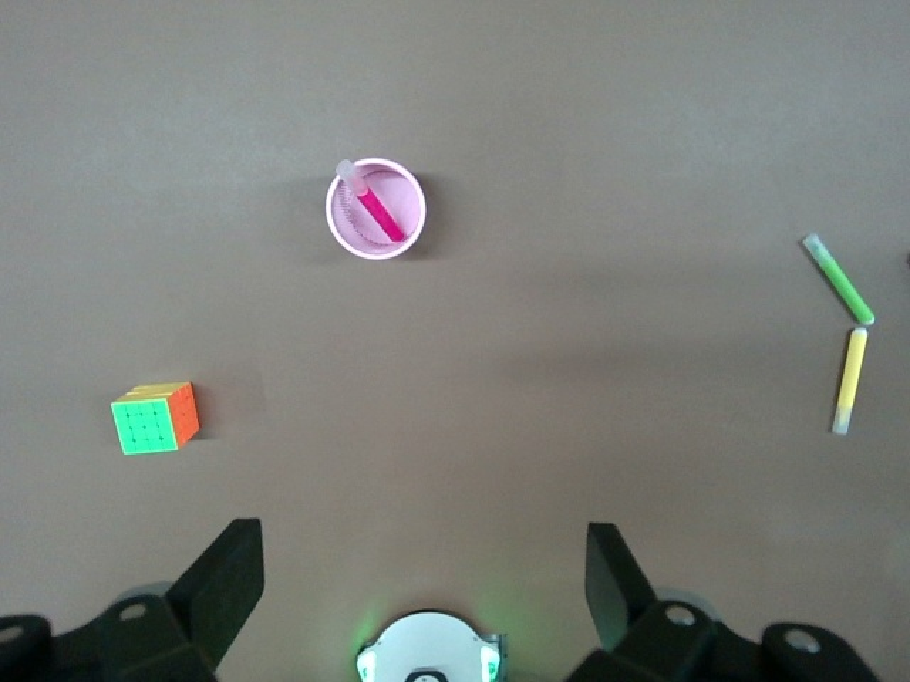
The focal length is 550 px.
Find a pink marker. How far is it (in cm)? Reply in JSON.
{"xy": [346, 169], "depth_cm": 47.6}
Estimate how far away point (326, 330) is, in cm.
62.4
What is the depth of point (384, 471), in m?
0.671
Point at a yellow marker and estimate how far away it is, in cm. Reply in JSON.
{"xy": [858, 337], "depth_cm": 64.8}
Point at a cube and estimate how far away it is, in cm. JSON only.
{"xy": [157, 419], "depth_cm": 57.9}
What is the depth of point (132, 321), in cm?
61.2
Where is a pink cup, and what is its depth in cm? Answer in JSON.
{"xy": [343, 212], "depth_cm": 55.1}
